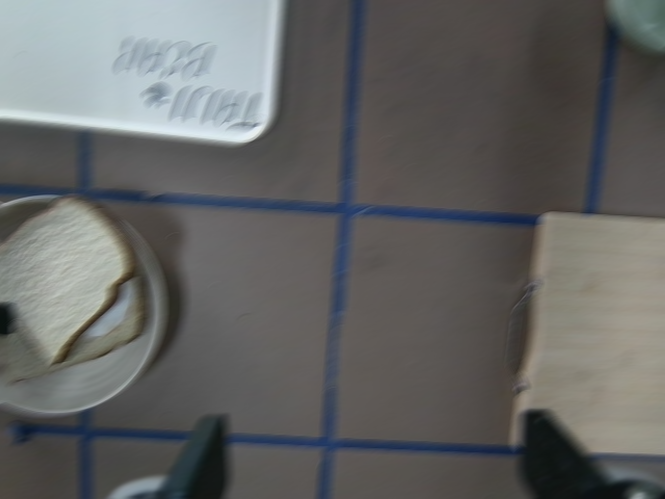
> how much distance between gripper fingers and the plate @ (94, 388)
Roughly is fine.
40cm.
